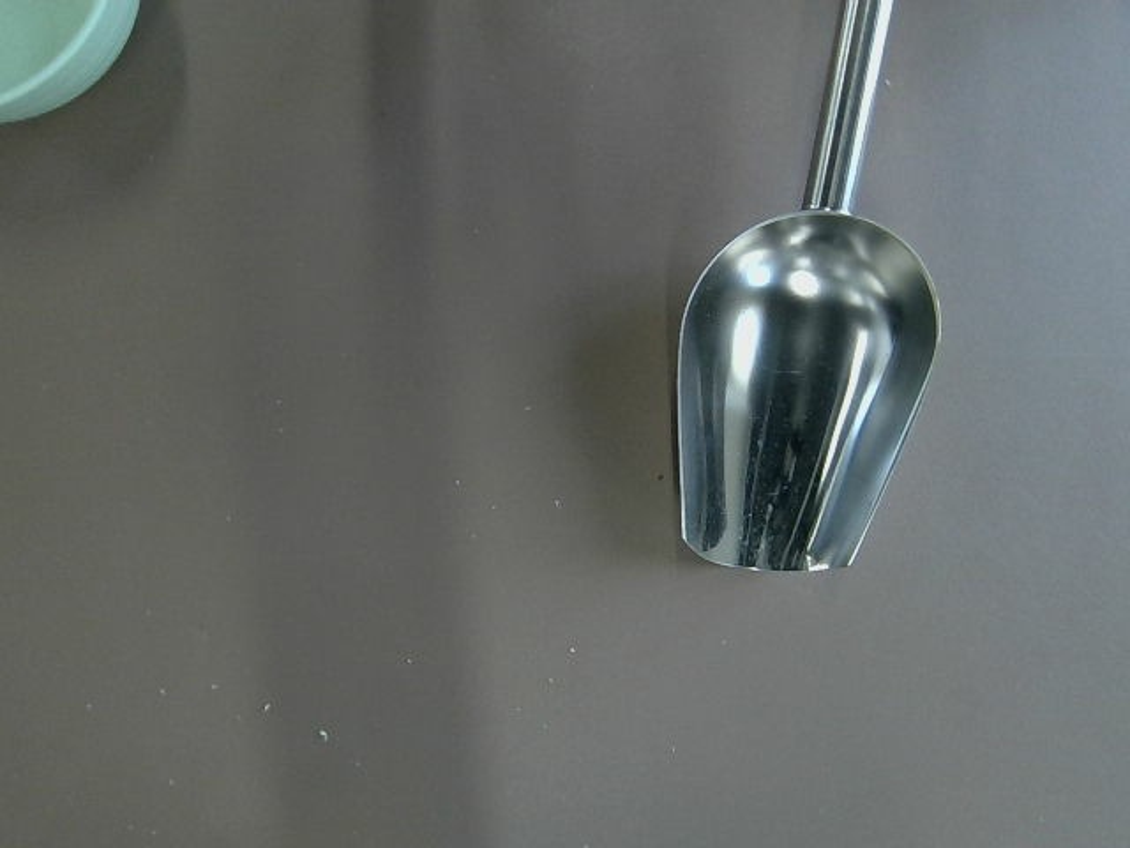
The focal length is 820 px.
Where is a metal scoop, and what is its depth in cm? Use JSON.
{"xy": [809, 322], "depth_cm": 31.9}
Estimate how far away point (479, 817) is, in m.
0.35
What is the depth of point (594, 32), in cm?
34.1
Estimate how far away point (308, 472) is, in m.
0.35
